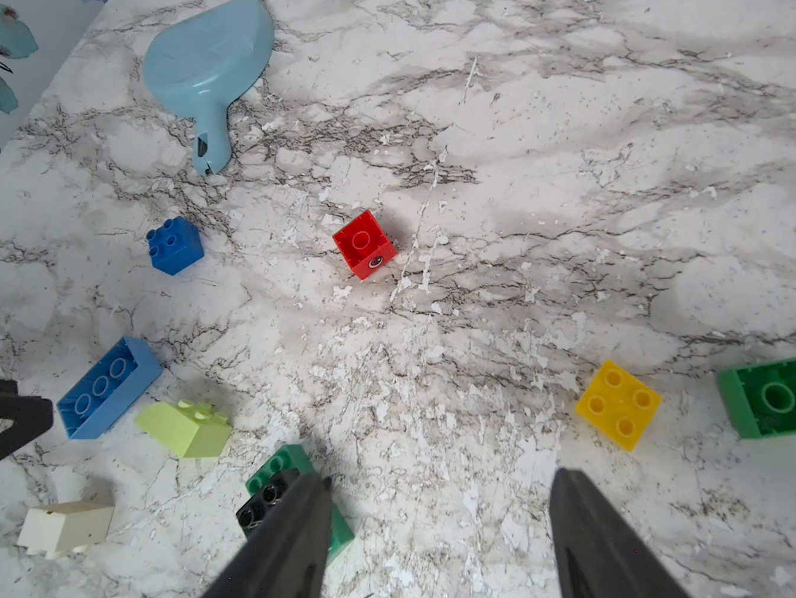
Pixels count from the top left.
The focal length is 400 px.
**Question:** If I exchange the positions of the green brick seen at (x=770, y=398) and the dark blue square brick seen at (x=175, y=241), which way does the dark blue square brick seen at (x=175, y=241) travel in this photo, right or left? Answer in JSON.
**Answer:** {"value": "right"}

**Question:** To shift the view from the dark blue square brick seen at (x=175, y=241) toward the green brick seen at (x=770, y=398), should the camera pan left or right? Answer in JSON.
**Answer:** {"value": "right"}

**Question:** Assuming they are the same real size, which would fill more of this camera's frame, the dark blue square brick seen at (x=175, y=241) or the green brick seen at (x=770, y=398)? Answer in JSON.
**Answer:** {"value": "the green brick"}

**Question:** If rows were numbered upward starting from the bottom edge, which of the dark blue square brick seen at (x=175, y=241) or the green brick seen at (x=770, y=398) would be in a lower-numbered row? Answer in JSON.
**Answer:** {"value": "the green brick"}

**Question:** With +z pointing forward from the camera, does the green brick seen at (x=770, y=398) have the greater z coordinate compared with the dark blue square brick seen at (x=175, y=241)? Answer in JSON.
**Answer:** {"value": "no"}

